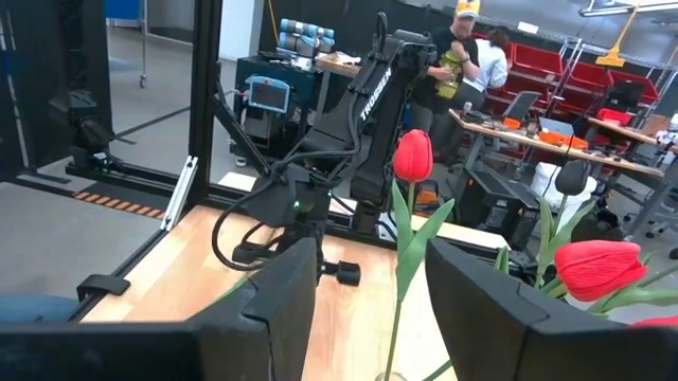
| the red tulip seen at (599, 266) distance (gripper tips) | 16.7 cm |
